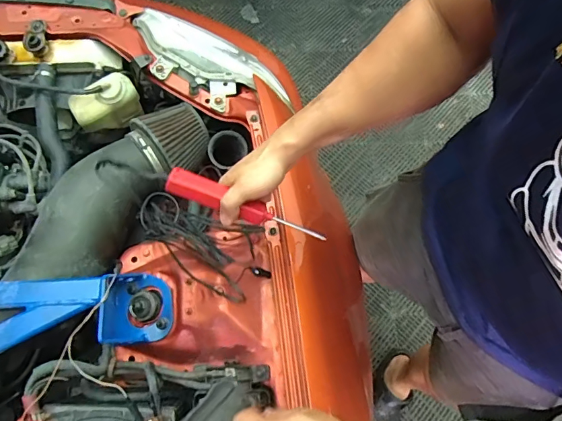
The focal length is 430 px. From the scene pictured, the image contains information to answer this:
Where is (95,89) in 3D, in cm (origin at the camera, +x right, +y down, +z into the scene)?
(-38.5, -25.1, 86.5)

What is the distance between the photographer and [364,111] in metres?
0.51

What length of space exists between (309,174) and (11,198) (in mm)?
544

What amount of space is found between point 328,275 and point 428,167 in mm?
386

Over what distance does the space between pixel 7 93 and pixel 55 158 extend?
0.23 metres

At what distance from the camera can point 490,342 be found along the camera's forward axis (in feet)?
1.83

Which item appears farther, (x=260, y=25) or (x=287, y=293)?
(x=260, y=25)

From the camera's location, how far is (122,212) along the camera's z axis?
75.8 cm

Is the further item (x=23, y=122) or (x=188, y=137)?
(x=23, y=122)

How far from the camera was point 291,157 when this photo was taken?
1.740 feet

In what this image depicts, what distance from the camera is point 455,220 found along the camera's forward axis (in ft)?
1.52

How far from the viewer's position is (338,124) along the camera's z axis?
51.9cm

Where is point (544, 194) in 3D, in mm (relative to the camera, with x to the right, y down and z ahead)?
(167, -11, 287)

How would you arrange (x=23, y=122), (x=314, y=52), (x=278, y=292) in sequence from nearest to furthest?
(x=278, y=292) < (x=23, y=122) < (x=314, y=52)

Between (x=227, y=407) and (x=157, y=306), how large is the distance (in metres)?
0.25

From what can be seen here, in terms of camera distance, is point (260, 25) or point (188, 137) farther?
point (260, 25)

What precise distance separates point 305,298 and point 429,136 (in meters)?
0.39

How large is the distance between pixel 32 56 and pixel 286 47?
1.03 metres

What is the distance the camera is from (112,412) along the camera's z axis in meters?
0.61

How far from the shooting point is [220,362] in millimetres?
674

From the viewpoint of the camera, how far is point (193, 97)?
85.7cm

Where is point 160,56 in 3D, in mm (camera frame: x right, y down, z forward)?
(-255, -326, 889)

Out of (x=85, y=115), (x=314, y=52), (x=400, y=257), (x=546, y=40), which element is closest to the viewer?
(x=546, y=40)
